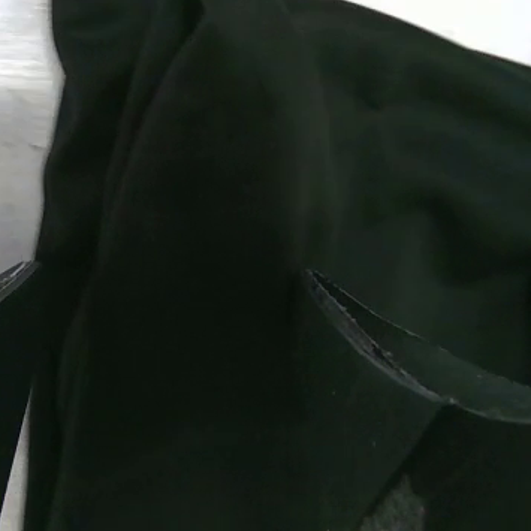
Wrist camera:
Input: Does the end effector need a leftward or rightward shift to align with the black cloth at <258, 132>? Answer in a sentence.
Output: To center on the black cloth at <258, 132>, the arm must translate right.
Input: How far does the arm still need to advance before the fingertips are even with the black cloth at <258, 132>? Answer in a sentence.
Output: Ignoring sideways offset, the black cloth at <258, 132> is ahead of the fingertips along the gripper's pointing direction by 3.7 centimetres.
